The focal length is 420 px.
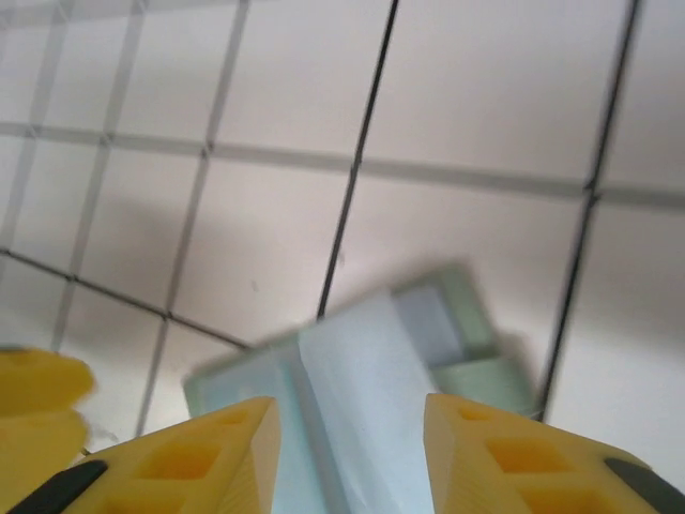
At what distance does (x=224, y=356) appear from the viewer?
0.737ft

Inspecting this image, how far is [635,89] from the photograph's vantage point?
15.4 cm

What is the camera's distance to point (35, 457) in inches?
5.52

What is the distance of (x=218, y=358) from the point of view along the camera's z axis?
226 millimetres

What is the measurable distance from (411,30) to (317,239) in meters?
0.11

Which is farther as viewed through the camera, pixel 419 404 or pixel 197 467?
pixel 419 404

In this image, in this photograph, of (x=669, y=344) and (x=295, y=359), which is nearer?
(x=669, y=344)

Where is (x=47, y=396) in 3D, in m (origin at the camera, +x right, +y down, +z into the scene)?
(-0.131, 0.060, 0.186)

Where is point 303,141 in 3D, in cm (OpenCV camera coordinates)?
(-2.0, -6.2, 21.8)

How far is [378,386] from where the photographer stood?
183 mm

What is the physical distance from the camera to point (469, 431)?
0.07 meters

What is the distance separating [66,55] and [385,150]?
11.73 inches

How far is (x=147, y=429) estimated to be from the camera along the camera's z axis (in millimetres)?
244

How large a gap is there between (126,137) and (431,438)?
0.937ft

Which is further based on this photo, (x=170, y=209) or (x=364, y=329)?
(x=170, y=209)

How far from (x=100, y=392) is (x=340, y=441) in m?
0.18

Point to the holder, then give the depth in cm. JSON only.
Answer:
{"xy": [369, 353], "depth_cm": 18.8}

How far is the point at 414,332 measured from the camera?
0.590 ft
